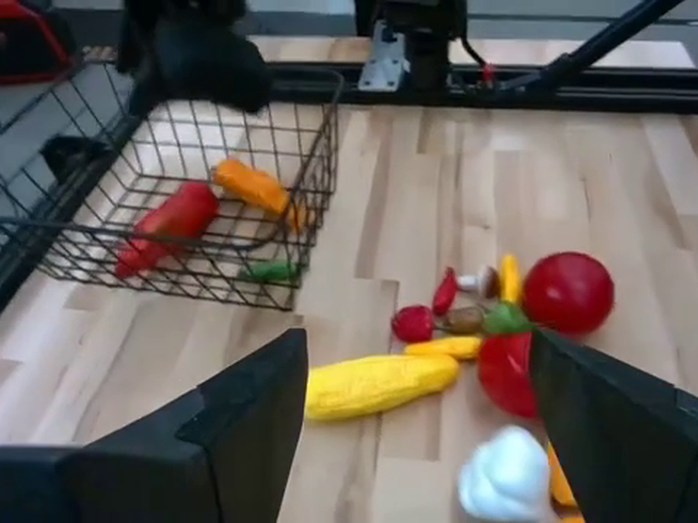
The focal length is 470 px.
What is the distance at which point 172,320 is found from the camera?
1.389 ft

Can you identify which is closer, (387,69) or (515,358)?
(515,358)

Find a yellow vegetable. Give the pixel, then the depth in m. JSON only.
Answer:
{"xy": [377, 385], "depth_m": 0.331}

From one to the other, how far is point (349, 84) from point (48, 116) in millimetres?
2212

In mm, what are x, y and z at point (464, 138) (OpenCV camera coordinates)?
(137, -145, 548)

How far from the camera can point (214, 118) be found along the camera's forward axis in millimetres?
618

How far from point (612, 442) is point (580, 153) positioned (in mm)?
515

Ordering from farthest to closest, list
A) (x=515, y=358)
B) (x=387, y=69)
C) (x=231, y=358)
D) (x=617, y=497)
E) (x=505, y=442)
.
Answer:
(x=387, y=69) → (x=231, y=358) → (x=515, y=358) → (x=505, y=442) → (x=617, y=497)

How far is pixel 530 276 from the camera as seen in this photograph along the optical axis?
36.4 centimetres

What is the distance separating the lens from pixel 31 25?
88.67 inches

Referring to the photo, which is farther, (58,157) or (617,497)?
(58,157)

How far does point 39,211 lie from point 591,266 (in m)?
0.531

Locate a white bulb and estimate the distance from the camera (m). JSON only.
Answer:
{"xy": [505, 472], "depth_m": 0.264}

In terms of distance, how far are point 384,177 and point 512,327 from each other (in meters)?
0.229

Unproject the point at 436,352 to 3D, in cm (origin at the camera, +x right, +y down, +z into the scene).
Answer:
(6.8, 7.0, 35.8)

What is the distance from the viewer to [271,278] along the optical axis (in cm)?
43.5

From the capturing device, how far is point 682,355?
352 millimetres

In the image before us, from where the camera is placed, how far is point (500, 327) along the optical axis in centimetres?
36.3

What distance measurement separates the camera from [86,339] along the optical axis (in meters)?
0.420
